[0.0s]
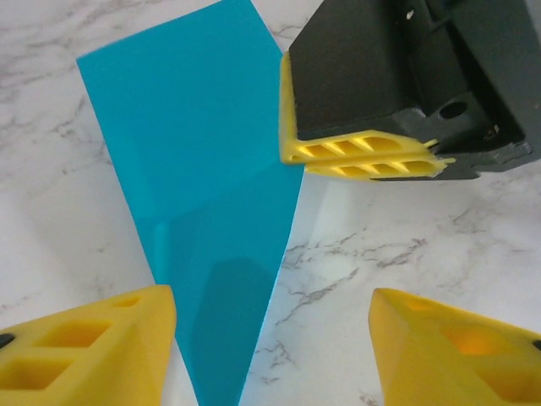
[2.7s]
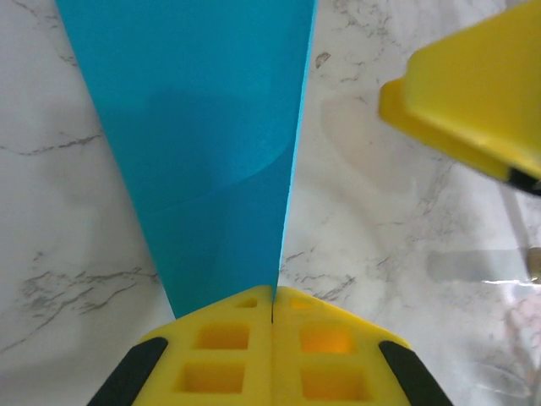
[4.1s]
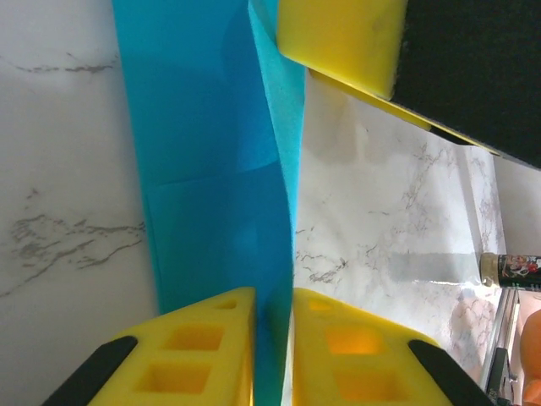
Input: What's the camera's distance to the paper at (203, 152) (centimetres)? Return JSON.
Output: {"result_cm": 9.3}
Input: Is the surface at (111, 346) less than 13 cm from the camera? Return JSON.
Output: {"result": true}
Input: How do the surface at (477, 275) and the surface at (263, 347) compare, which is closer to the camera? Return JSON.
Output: {"result": "surface at (263, 347)"}
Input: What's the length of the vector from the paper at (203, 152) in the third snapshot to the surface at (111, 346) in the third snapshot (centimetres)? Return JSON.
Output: {"result_cm": 5.3}
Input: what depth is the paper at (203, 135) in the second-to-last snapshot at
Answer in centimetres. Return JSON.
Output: {"result_cm": 11.1}
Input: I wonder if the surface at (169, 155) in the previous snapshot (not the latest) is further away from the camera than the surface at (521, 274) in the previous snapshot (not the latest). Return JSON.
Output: {"result": false}
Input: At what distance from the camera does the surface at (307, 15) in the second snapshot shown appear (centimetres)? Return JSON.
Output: {"result_cm": 15.3}
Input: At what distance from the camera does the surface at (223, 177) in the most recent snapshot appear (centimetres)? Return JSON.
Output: {"result_cm": 9.6}
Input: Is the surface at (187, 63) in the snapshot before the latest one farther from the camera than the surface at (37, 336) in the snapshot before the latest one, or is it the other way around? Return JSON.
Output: {"result": "surface at (187, 63) in the snapshot before the latest one"}
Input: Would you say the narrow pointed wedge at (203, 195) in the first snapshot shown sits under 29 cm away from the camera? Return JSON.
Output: {"result": true}
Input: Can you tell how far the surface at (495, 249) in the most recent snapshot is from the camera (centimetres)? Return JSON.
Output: {"result_cm": 44.1}
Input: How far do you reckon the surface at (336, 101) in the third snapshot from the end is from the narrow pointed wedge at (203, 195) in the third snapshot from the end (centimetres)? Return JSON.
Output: {"result_cm": 7.8}
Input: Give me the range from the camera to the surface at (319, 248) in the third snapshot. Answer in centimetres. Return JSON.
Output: {"result_cm": 13.7}
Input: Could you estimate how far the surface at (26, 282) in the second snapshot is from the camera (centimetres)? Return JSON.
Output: {"result_cm": 7.7}
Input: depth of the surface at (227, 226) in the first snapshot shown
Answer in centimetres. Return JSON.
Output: {"result_cm": 14.2}
